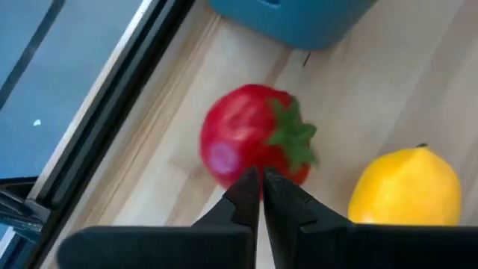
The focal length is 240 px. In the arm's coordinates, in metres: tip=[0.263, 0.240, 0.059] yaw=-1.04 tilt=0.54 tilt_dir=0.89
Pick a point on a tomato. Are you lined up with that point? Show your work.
Tomato: at (256, 134)
Spot straight below the gripper: (274, 177)
Gap right in the picture ≈ -0.003 m
Gap up in the picture ≈ 0.022 m
Picture right, in the arm's axes = (cos(yaw), sin(yaw)) = (cos(-1.04), sin(-1.04)) = (0.506, -0.862)
Picture up, in the arm's axes = (-sin(yaw), cos(yaw)) = (0.862, 0.506)
Move = gap right · picture right + gap up · picture up = -0.003 · (0.506, -0.862) + 0.022 · (0.862, 0.506) = (0.017, 0.014) m
Goal = tip + move = (0.263, 0.240) + (0.017, 0.014) = (0.280, 0.254) m
Distance to move = √(0.017² + 0.014²) = 0.022 m
Lined up (within 0.02 m)? 0.022 ≥ 0.02, so no
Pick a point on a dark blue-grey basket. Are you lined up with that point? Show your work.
Dark blue-grey basket: at (309, 23)
Spot straight below the gripper: (274, 177)
Gap right in the picture ≈ 0.026 m
Gap up in the picture ≈ 0.086 m
Picture right, in the arm's axes = (cos(yaw), sin(yaw)) = (cos(-1.04), sin(-1.04)) = (0.506, -0.862)
Picture up, in the arm's axes = (-sin(yaw), cos(yaw)) = (0.862, 0.506)
Move = gap right · picture right + gap up · picture up = 0.026 · (0.506, -0.862) + 0.086 · (0.862, 0.506) = (0.087, 0.021) m
Goal = tip + move = (0.263, 0.240) + (0.087, 0.021) = (0.350, 0.261) m
Distance to move = √(0.087² + 0.021²) = 0.089 m
Lined up (within 0.02 m)? 0.089 ≥ 0.02, so no
